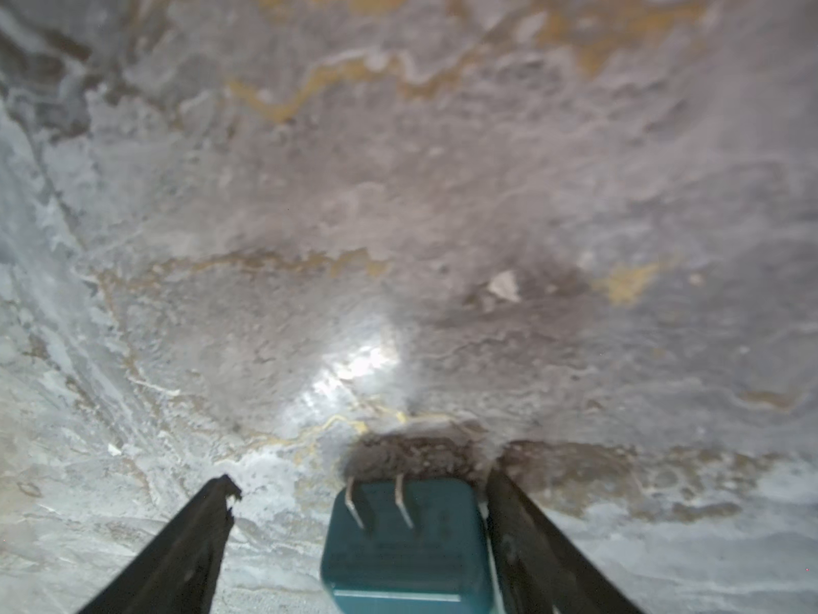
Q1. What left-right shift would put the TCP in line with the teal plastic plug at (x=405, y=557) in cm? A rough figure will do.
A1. Looks like 1 centimeter to the right.

